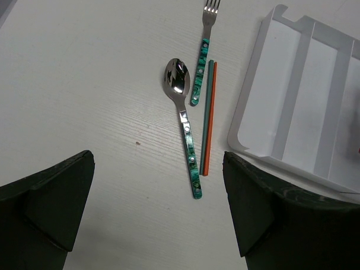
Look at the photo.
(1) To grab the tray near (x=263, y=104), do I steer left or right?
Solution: right
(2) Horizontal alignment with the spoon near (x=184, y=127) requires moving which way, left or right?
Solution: right
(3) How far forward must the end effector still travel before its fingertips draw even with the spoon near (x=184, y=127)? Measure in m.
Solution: 0.147 m
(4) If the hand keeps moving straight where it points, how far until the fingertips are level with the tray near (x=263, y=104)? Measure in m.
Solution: 0.201 m
